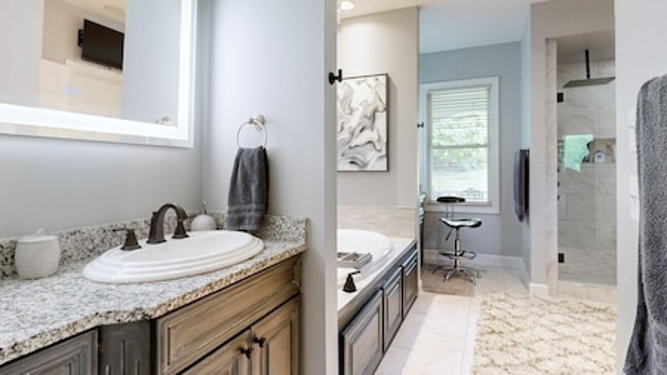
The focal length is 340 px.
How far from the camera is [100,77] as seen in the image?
4.19ft

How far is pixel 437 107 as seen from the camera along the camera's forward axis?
4457mm

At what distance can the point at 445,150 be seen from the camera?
4453mm

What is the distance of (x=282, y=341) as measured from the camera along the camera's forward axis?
1351mm

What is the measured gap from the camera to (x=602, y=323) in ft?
8.77

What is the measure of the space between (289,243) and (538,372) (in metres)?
1.78

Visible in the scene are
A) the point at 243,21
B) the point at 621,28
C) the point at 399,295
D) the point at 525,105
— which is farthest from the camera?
the point at 525,105

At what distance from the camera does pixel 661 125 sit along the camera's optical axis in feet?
2.30

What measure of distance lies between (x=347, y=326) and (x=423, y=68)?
381cm

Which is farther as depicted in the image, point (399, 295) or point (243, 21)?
point (399, 295)

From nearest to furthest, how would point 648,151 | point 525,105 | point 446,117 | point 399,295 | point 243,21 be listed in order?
1. point 648,151
2. point 243,21
3. point 399,295
4. point 525,105
5. point 446,117

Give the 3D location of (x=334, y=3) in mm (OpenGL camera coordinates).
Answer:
(4, 836, -1469)

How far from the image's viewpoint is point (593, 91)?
10.7ft

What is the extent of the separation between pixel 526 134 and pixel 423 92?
1.47 m

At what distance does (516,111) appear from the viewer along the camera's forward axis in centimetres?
404

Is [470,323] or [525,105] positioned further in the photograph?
[525,105]

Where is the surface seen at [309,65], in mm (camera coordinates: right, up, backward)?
(-103, 521, -1396)

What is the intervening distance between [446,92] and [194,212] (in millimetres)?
3792

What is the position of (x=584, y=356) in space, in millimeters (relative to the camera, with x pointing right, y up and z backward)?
(1640, -1091, -2236)

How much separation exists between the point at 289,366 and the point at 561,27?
11.8 feet

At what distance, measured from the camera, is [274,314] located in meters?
1.30

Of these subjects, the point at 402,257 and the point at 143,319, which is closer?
the point at 143,319

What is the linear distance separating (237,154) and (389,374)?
5.22 ft
